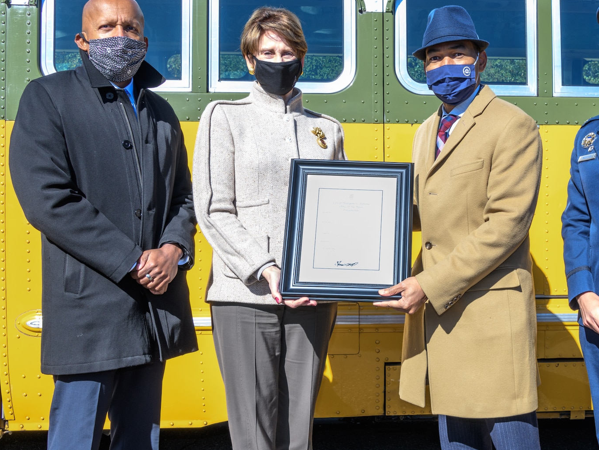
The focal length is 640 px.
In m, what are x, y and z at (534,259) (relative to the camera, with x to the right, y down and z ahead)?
(1.16, 0.17, 3.06)

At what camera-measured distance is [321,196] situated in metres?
2.19

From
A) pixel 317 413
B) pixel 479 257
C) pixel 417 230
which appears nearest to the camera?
pixel 479 257

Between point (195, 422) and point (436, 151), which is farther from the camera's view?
point (195, 422)

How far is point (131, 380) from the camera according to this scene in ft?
7.70

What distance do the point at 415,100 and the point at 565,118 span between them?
75cm

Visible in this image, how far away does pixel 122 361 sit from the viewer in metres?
2.18

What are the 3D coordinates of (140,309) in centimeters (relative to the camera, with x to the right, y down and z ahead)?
(-55, 29, 225)

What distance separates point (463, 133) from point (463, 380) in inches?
33.6

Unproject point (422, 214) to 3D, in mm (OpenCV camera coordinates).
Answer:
(450, -40, 2308)

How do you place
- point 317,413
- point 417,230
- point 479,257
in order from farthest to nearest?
1. point 317,413
2. point 417,230
3. point 479,257

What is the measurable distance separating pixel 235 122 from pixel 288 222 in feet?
1.40

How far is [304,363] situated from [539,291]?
139 cm

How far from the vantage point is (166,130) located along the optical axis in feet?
7.88

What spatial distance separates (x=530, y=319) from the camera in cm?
218

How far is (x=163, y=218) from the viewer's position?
2.38 m

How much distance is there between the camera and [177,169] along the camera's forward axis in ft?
8.22

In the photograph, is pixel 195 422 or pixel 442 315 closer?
pixel 442 315

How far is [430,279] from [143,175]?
1.06 m

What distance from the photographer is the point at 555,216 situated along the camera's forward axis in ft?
10.1

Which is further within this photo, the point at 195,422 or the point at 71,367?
the point at 195,422

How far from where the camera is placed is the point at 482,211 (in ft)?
7.11

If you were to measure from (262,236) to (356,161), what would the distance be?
0.42 m
